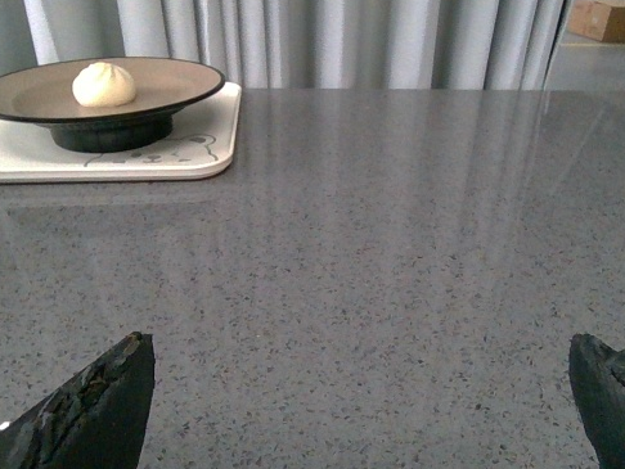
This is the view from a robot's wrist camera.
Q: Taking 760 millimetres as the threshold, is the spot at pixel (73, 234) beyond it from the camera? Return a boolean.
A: false
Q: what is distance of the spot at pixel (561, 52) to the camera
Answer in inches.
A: 27 inches
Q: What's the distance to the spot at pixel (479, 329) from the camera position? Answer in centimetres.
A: 27 centimetres
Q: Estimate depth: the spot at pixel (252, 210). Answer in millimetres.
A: 380 millimetres
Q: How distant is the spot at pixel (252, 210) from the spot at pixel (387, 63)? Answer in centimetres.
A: 41 centimetres
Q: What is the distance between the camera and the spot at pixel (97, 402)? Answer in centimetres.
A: 8 centimetres
